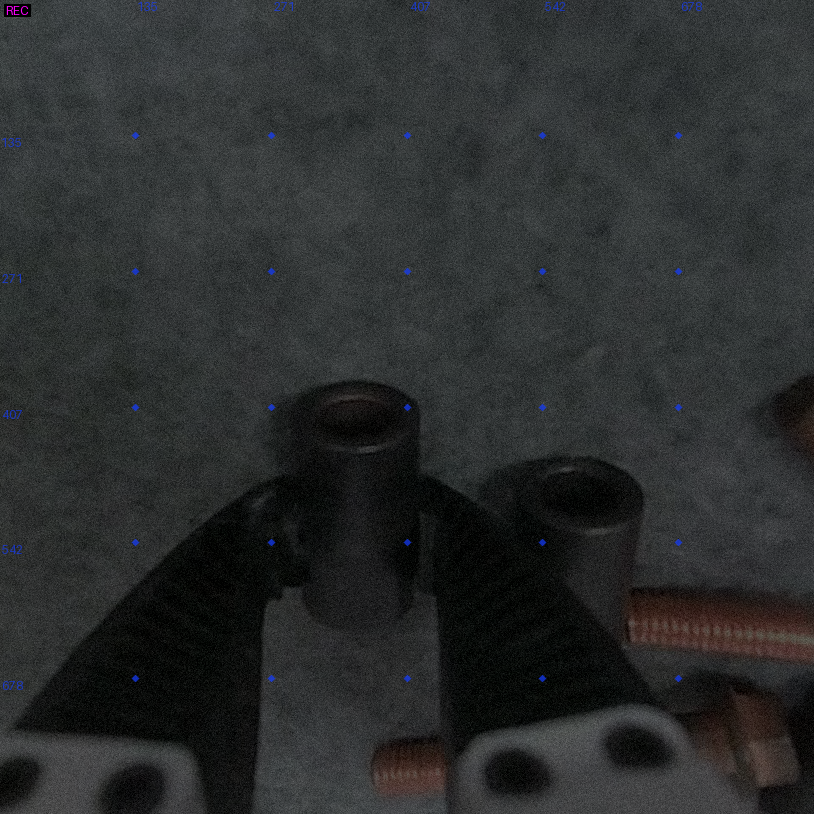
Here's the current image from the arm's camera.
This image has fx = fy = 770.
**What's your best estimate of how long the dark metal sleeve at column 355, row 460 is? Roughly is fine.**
4 cm

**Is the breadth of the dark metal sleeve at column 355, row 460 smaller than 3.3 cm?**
yes

